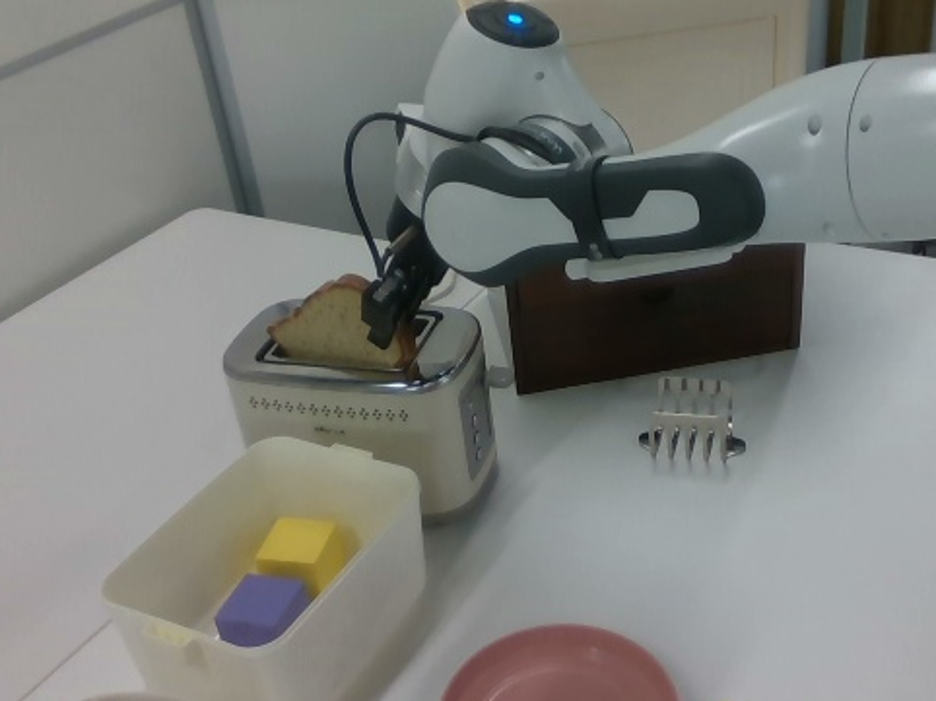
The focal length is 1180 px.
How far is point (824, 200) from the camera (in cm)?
70.1
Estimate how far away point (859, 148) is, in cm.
67.6
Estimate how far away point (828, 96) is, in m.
0.696
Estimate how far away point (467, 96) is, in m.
0.865
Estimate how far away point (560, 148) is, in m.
0.834
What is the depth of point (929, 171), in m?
0.656
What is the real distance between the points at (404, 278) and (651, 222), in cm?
33.1
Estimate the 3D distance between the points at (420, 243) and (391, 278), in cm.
4.8
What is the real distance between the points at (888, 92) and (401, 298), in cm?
50.6
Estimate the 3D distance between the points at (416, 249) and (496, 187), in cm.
21.7
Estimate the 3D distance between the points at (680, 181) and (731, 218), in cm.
3.8
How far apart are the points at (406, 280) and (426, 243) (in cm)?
4.7
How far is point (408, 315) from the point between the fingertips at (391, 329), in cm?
2.2
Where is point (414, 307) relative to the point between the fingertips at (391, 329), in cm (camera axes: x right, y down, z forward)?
2.2, -2.0, -0.3
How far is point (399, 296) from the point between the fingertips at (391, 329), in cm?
7.1
